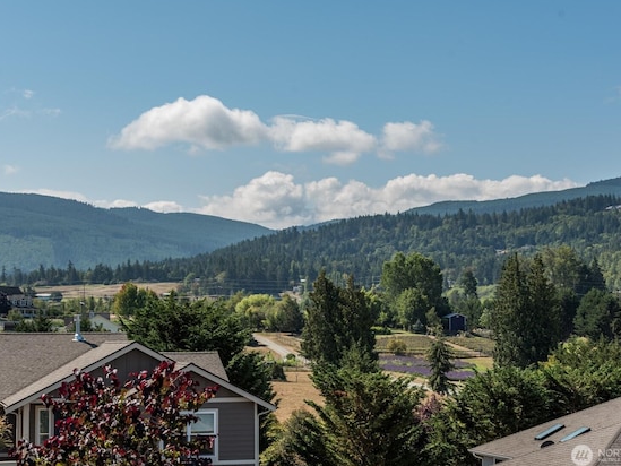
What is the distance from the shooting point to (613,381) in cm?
3167

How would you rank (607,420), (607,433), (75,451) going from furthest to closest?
1. (607,420)
2. (607,433)
3. (75,451)

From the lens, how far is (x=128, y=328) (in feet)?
128

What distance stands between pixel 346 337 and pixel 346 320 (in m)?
1.55

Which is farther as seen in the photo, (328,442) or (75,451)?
(328,442)

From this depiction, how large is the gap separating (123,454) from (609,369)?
24.6m

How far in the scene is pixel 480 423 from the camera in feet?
98.7

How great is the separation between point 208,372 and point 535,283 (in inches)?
2110

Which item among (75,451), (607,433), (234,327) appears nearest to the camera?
(75,451)

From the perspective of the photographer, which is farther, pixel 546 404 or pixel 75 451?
pixel 546 404

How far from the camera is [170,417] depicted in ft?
44.9

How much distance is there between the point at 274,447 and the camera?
34.8m

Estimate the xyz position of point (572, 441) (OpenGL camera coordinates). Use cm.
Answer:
(607, -483, -1925)

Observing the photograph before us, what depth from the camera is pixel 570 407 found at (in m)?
31.1

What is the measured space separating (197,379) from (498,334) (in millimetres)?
53081

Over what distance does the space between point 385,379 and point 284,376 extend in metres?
51.3

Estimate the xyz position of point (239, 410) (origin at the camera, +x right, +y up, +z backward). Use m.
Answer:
(-2.21, -5.49, -25.84)

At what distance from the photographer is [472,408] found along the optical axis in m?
30.5

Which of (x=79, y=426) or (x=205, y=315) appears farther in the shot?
(x=205, y=315)

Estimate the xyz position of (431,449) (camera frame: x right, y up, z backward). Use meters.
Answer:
(4.18, -7.48, -28.75)

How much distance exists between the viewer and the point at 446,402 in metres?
31.7

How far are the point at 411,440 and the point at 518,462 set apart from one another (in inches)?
341

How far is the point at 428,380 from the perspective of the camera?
72509 millimetres
